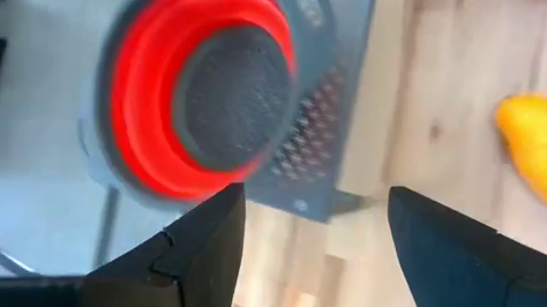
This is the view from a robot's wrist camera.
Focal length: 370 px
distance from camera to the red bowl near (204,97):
36.4 cm
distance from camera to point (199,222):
8.1 cm
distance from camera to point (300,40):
24.0 cm
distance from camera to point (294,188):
32.2 cm
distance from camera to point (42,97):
211.5 cm
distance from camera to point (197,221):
8.1 cm
